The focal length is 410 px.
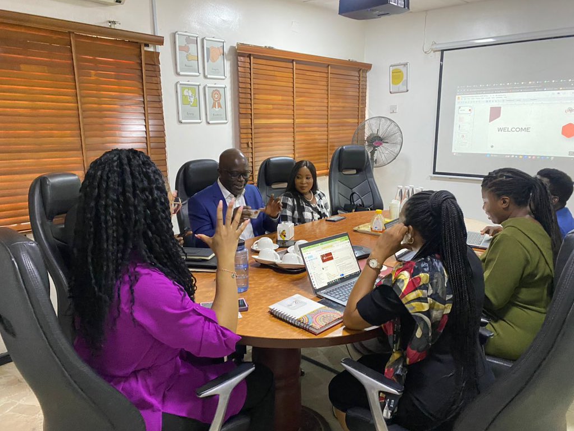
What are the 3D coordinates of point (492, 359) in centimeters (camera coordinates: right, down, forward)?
(74, 52, 147)

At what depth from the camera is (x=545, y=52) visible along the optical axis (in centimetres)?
361

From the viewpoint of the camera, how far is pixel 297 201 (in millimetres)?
2775

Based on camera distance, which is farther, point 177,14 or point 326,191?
point 326,191

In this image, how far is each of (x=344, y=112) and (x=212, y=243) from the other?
3.71m

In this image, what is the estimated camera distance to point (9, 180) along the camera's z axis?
244 cm

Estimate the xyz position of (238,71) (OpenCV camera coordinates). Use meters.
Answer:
(-0.42, -1.25, 3.53)

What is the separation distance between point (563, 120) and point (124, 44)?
12.1 ft

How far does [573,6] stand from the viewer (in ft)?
11.3

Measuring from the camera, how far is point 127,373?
1048 millimetres

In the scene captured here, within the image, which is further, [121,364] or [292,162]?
[292,162]

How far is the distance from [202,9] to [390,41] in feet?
7.46

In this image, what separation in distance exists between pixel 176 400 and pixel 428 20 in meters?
4.37

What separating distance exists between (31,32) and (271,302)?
223 cm

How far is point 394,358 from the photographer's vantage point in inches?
47.2

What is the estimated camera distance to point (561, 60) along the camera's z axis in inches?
140

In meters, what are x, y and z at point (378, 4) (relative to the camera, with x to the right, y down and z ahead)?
(0.53, -1.23, 2.38)

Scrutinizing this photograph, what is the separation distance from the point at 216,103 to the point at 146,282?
2.72m

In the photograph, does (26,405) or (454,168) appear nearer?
(26,405)

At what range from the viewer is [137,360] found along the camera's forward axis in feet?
3.40

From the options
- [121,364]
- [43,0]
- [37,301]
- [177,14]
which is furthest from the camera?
[177,14]

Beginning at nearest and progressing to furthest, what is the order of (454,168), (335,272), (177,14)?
(335,272)
(177,14)
(454,168)

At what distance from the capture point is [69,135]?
105 inches
